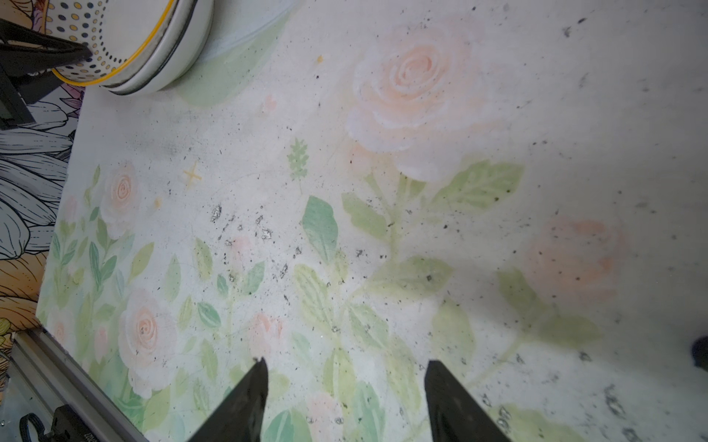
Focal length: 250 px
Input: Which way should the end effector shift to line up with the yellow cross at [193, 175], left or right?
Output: left
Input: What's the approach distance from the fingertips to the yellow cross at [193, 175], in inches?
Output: 8
